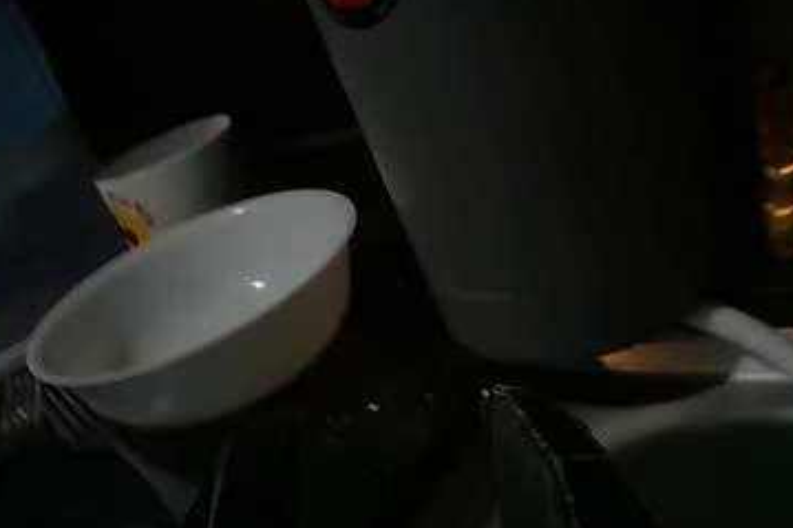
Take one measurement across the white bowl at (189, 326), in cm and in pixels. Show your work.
Physical size ~ 12.4 cm
Edge pixels: (67, 388), (345, 249)
Size in pixels = sqrt((345 - 67)**2 + (388 - 249)**2) = 311 px
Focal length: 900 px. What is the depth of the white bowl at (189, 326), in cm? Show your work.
Depth = focal length * physical size / size in pixels = 900 * 12.4 / 311 = 35.9 cm
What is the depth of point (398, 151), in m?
0.309
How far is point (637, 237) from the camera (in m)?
0.295
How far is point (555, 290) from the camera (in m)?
0.304
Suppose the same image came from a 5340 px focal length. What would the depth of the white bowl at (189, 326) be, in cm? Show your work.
Depth = focal length * physical size / size in pixels = 5340 * 12.4 / 311 = 212.9 cm
